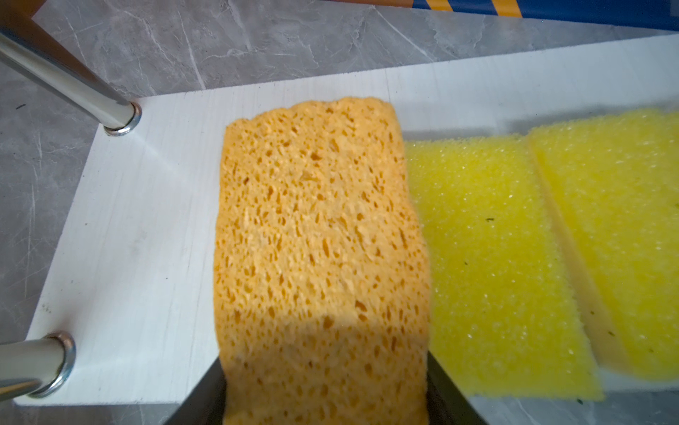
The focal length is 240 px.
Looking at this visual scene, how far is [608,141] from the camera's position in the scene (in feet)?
0.42

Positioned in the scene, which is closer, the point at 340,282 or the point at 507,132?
the point at 340,282

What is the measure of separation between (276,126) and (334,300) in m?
0.06

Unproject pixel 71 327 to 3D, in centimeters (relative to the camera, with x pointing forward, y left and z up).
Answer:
(14.1, 15.5, -6.8)

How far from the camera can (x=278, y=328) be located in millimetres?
68

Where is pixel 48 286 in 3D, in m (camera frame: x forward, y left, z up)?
(0.151, 0.180, -0.048)

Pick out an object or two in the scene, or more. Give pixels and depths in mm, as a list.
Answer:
- posts (73,88): 156 mm
- orange sponge (319,239): 72 mm
- yellow sponges (488,258): 112 mm

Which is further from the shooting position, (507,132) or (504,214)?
(507,132)

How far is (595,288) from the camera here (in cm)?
10.8

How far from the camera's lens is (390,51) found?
0.909 ft

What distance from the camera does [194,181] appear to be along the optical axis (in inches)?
6.58

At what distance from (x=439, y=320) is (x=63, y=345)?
0.20m

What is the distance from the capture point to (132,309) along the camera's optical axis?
5.59 inches

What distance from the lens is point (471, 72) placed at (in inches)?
6.91

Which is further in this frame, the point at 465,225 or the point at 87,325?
the point at 87,325

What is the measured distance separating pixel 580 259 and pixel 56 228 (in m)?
0.42

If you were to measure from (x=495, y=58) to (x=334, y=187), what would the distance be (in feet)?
0.61

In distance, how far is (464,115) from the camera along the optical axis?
16.4cm
